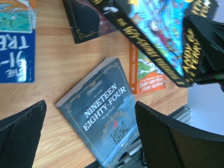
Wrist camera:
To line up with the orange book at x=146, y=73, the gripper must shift right.
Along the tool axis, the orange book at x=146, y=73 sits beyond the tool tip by 0.183 metres.
